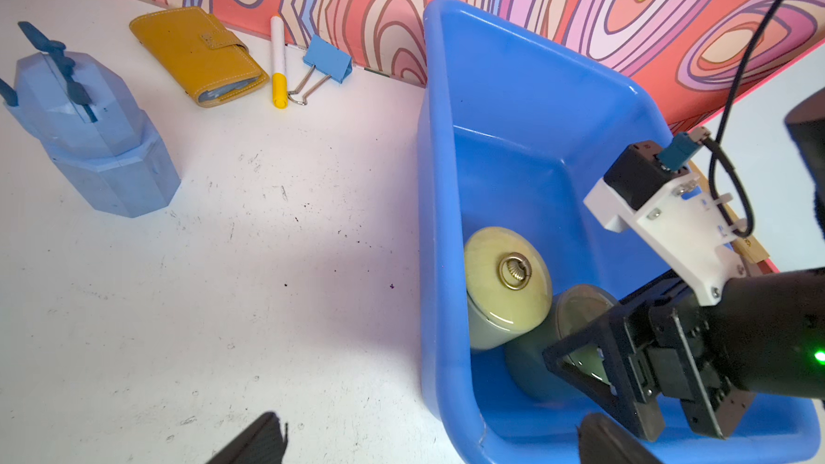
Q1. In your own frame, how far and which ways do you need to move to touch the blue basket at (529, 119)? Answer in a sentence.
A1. The hand-frame displacement from the fingertips to the blue basket at (529, 119) is 13.5 cm to the right, 4.9 cm up and 39.1 cm forward.

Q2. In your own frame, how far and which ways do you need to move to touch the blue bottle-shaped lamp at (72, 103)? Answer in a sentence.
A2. The hand-frame displacement from the fingertips to the blue bottle-shaped lamp at (72, 103) is 20.0 cm to the left, 7.9 cm up and 12.9 cm forward.

